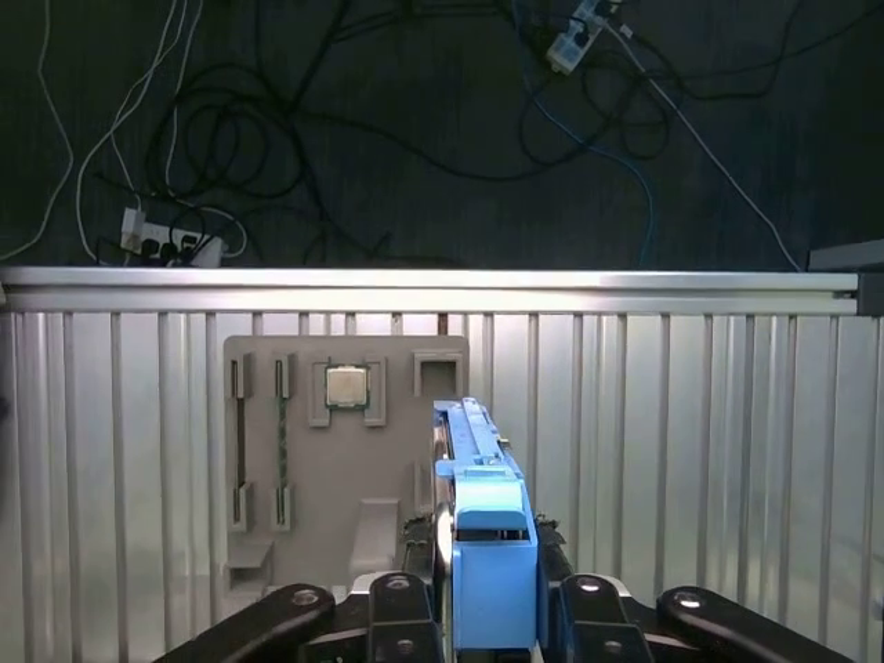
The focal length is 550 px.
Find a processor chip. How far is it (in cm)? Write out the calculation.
Position in the image: (346, 380)
Endpoints: (326, 387), (368, 387)
Span in the image = 368 - 326 = 42 px
True span ~ 3.4 cm
Depth = focal length * true span / span in the image = 550 * 3.4 / 42 = 44.5 cm
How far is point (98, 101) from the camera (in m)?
1.250
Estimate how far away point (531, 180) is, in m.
1.290
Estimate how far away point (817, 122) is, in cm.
131.8
